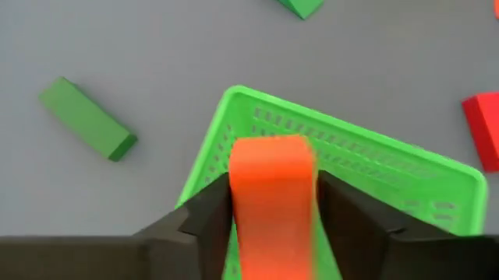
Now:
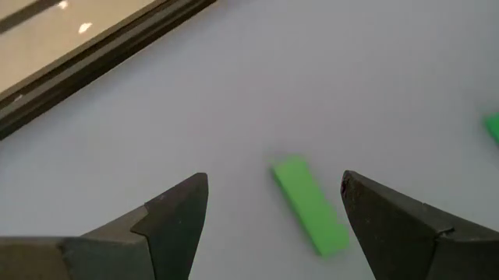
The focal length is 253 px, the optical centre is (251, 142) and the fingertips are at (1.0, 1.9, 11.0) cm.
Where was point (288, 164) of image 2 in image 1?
[54, 88]
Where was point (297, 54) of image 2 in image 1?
out of view
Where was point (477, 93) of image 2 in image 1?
out of view
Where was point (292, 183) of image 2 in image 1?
[59, 106]
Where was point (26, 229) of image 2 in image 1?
out of view
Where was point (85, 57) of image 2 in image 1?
out of view
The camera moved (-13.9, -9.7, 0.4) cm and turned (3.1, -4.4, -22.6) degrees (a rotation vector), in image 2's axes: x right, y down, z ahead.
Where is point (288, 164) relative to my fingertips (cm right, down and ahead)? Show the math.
In image 1: (54, 88)
Lens distortion: small
With the camera's turn undone = (54, 88) rotated by (-3.1, 4.4, 22.6) degrees = (116, 41)
Disparity in x = 116 - 288 = -172 px
Pixels from centre = 116 - 251 = -135 px
Depth = (focal length * move right - pixels from centre * move ahead) / disparity = (253 * (-13.9) - (-135) * 0.4) / (-172) = (-3516.7 - (-54)) / (-172) = -3462.7 / (-172) = 20.1 cm
Right of the camera = (x - centre x) * depth / focal length = (288 - 251) * 20.1 / 253 = 2.9 cm
Down from the camera = (y - centre y) * depth / focal length = (164 - 142) * 20.1 / 253 = 1.7 cm
Offset = (right, down, depth) - fingertips = (2.9, 1.7, 20.1) - (1.0, 1.9, 11.0) = (1.9, -0.2, 9.1) cm
If I closed now, would that point be between the fingertips? no
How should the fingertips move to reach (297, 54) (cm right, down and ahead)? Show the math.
In image 1: out of view, so can't triangulate
Estimated depth ~ 23.2 cm
Right of the camera = (x - centre x) * depth / focal length = (297 - 251) * 23.2 / 253 = 4.2 cm
Down from the camera = (y - centre y) * depth / focal length = (54 - 142) * 23.2 / 253 = -8.1 cm
Offset = (right, down, depth) - fingertips = (4.2, -8.1, 23.2) - (1.0, 1.9, 11.0) = (3.2, -10.0, 12.2) cm
If I closed now, would that point be between the fingertips? no
